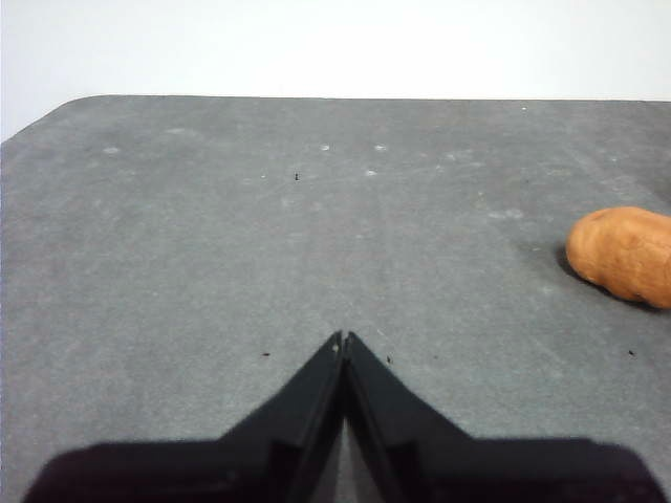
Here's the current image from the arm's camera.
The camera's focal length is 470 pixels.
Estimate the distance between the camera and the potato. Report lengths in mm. 307 mm
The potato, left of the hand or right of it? Right
